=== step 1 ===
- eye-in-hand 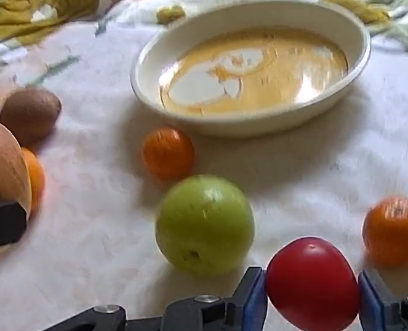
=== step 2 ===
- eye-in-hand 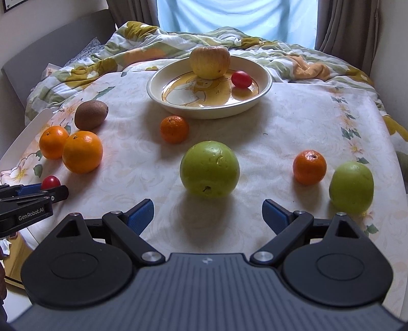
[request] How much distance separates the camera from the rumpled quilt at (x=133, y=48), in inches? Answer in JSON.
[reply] {"estimate_in": 36.9}
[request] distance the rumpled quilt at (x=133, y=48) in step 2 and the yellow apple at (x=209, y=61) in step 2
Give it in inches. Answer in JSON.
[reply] {"estimate_in": 36.6}
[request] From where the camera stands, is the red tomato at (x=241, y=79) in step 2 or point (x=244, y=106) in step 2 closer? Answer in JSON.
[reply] {"estimate": "point (x=244, y=106) in step 2"}
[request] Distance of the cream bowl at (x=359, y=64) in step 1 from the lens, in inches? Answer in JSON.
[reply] {"estimate_in": 12.4}
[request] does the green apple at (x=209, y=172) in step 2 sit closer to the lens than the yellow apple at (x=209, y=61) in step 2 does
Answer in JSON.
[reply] {"estimate": true}
